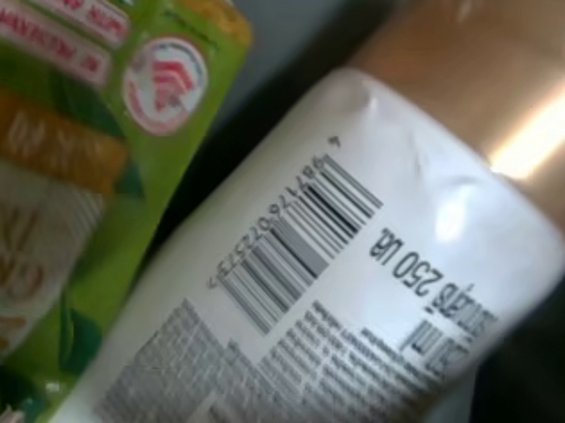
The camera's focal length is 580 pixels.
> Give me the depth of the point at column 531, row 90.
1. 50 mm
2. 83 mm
2
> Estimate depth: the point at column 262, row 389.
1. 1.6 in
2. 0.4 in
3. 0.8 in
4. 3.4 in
4
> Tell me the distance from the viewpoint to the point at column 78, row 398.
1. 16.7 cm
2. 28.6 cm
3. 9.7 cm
3
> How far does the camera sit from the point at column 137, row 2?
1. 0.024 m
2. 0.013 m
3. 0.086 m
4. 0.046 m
3
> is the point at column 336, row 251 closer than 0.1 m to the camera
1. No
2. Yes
2
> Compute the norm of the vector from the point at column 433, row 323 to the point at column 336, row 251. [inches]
0.6 in
